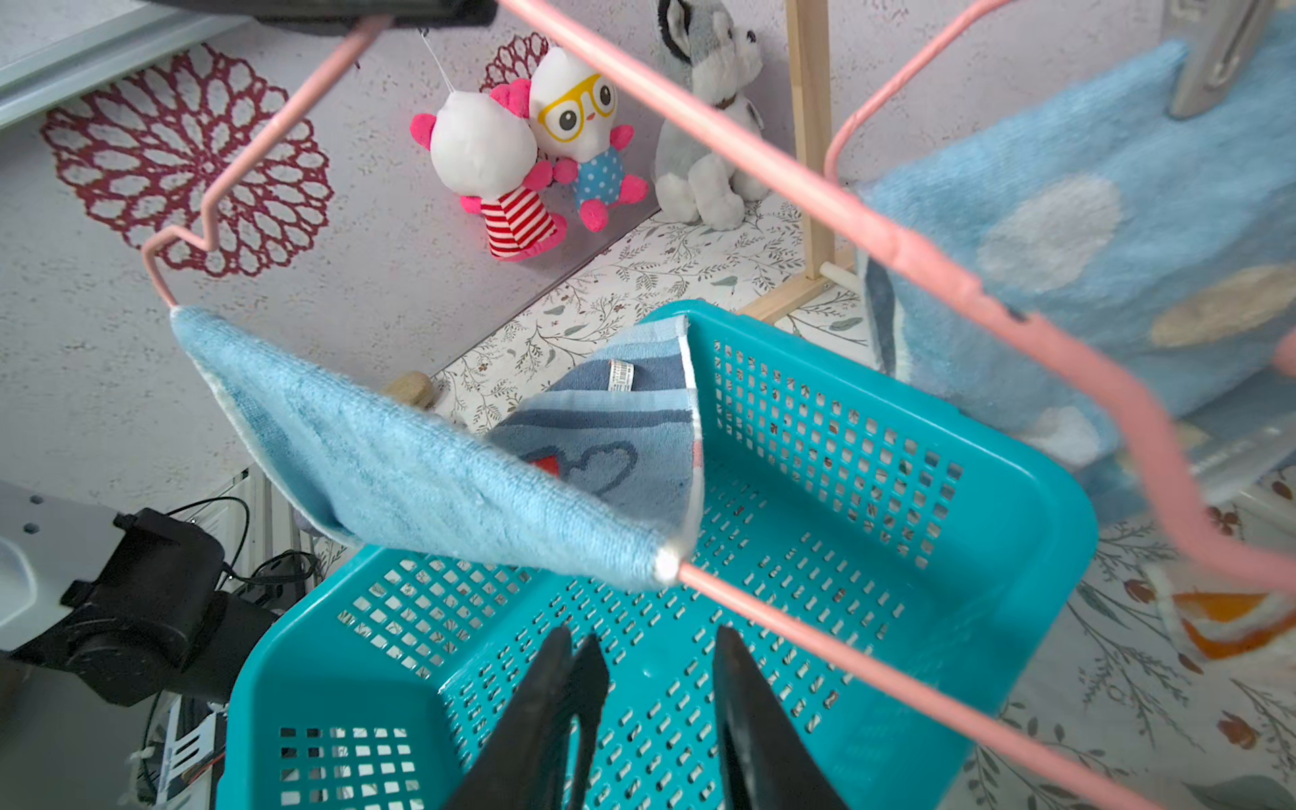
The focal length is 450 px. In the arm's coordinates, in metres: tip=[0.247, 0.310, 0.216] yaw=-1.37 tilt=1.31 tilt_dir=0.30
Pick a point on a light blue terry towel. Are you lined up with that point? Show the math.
Light blue terry towel: at (420, 476)
Spot straight below the gripper: below the picture
Error right in the picture ≈ -0.104 m
Error up in the picture ≈ 0.079 m
Picture right, in the arm's axes = (cos(yaw), sin(yaw)) = (cos(-1.37), sin(-1.37)) = (0.199, -0.980)
Picture up, in the arm's axes = (-sin(yaw), cos(yaw)) = (0.980, 0.199)
Move = error right × picture right + error up × picture up = -0.104 × (0.199, -0.980) + 0.079 × (0.980, 0.199) = (0.057, 0.118) m
Target = tip + move = (0.247, 0.310) + (0.057, 0.118) = (0.304, 0.428) m
Length of the move = √(0.057² + 0.118²) = 0.131 m
Lined up (within 0.02 m)? 0.131 ≥ 0.02, so no
